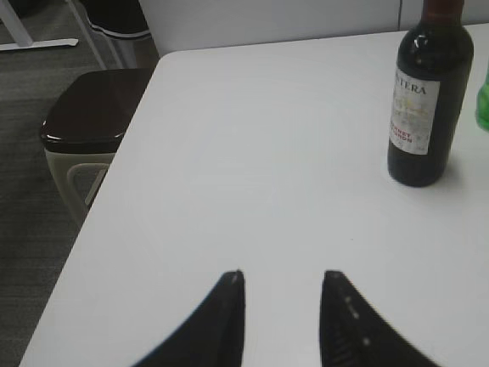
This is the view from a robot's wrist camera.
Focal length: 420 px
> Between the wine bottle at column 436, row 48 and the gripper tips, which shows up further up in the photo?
the wine bottle at column 436, row 48
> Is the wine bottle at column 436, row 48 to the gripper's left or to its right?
right
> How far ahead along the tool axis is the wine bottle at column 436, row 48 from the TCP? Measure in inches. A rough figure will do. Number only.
11
